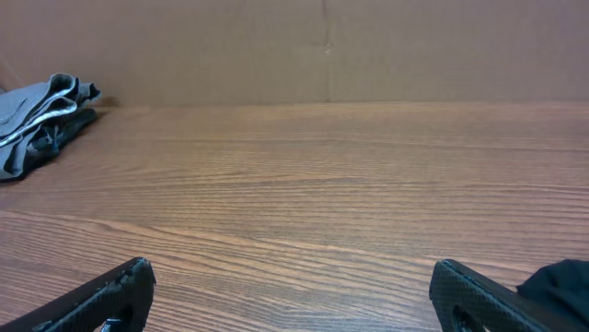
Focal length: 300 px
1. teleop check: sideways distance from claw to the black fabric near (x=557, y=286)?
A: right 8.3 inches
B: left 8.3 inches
A
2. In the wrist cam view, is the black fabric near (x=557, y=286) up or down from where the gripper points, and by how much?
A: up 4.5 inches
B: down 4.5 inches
B
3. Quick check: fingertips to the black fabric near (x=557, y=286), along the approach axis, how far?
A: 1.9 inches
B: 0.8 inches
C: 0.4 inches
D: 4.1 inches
D
